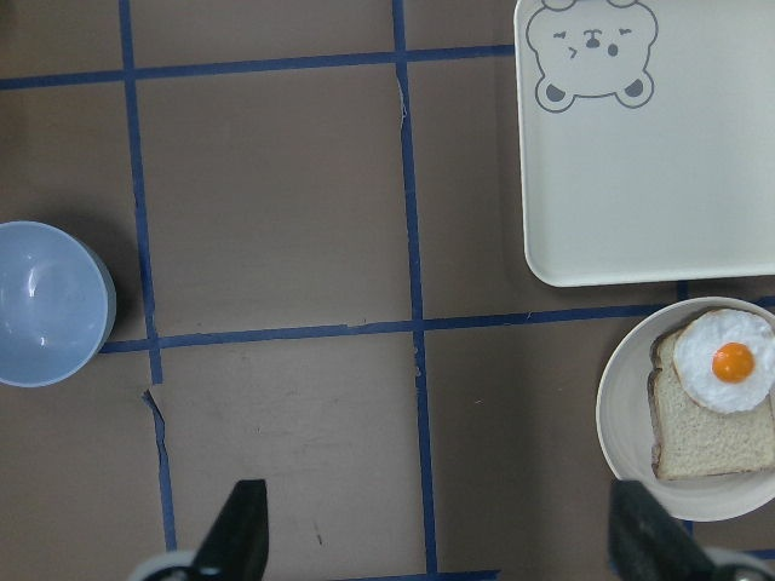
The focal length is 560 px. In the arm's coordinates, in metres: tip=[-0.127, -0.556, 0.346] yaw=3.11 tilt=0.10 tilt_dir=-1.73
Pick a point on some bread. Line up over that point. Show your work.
Bread: at (700, 442)
Going straight down, the gripper lands at: (403, 349)
Offset right in the picture ≈ 0.258 m
Offset up in the picture ≈ -0.086 m
Picture right, in the arm's axes = (cos(yaw), sin(yaw)) = (cos(3.11), sin(3.11)) = (-1.000, 0.032)
Picture up, in the arm's axes = (-sin(yaw), cos(yaw)) = (-0.032, -1.000)
Move = offset right · picture right + offset up · picture up = 0.258 · (-1.000, 0.032) + (-0.086) · (-0.032, -1.000) = (-0.255, 0.094) m
New position = tip + move = (-0.127, -0.556) + (-0.255, 0.094) = (-0.382, -0.462) m
Distance to move = √((-0.255)² + 0.094²) = 0.272 m
Lined up before moving (within 0.02 m)? 0.272 ≥ 0.02, so no
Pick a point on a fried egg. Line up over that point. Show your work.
Fried egg: at (724, 351)
Going straight down, the gripper lands at: (403, 349)
Offset right in the picture ≈ 0.274 m
Offset up in the picture ≈ -0.004 m
Picture right, in the arm's axes = (cos(yaw), sin(yaw)) = (cos(3.11), sin(3.11)) = (-1.000, 0.032)
Picture up, in the arm's axes = (-sin(yaw), cos(yaw)) = (-0.032, -1.000)
Move = offset right · picture right + offset up · picture up = 0.274 · (-1.000, 0.032) + (-0.004) · (-0.032, -1.000) = (-0.274, 0.013) m
New position = tip + move = (-0.127, -0.556) + (-0.274, 0.013) = (-0.401, -0.543) m
Distance to move = √((-0.274)² + 0.013²) = 0.274 m
Lined up before moving (within 0.02 m)? 0.274 ≥ 0.02, so no
